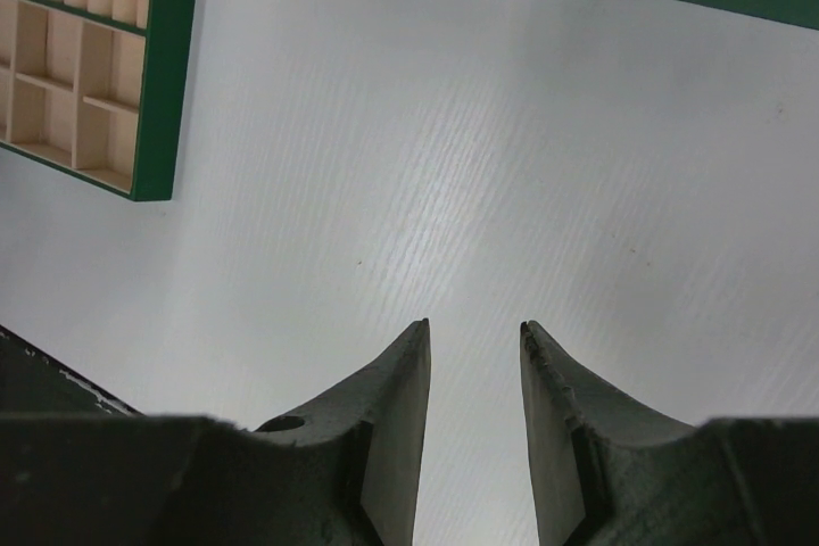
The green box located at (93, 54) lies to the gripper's left.
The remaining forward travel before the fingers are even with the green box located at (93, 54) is 18 cm.
